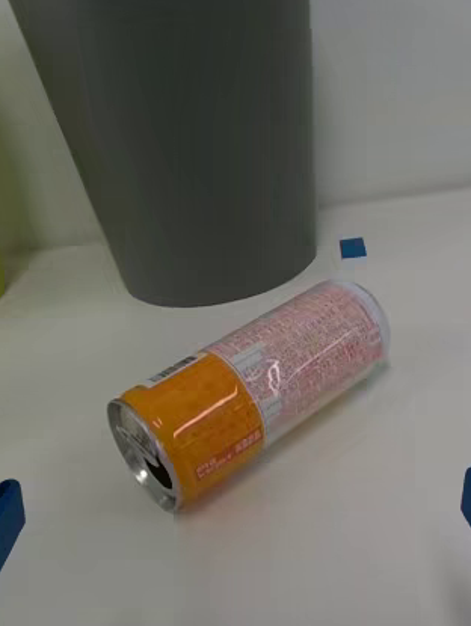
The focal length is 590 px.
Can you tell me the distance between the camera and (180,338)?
38.3 cm

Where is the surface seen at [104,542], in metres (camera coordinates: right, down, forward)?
(-0.053, 0.094, 0.241)

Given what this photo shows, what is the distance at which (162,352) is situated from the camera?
1.216ft

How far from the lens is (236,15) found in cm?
32.7

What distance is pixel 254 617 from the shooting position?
20.0 centimetres

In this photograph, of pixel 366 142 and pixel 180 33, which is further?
pixel 366 142

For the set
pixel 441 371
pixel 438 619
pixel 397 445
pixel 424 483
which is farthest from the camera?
pixel 441 371

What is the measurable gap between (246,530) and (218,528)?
1.2 cm

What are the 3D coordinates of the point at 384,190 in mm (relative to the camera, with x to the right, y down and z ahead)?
(139, -114, 551)

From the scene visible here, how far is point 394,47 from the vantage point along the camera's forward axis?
48.9cm

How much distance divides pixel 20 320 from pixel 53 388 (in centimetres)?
11.6

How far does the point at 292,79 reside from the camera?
36.9 cm

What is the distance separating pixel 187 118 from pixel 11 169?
274 millimetres

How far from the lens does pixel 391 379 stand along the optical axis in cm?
30.5

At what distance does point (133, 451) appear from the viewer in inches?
10.23

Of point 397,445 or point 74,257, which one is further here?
point 74,257

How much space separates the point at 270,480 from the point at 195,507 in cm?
3.4

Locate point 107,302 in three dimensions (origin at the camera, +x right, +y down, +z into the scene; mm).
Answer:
(-96, -8, 449)

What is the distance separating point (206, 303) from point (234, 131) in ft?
0.39

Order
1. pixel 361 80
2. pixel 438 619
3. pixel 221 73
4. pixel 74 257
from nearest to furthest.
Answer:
pixel 438 619
pixel 221 73
pixel 361 80
pixel 74 257

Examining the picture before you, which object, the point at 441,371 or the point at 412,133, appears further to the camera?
the point at 412,133

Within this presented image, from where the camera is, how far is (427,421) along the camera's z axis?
0.27 metres

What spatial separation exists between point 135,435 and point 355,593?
102 millimetres
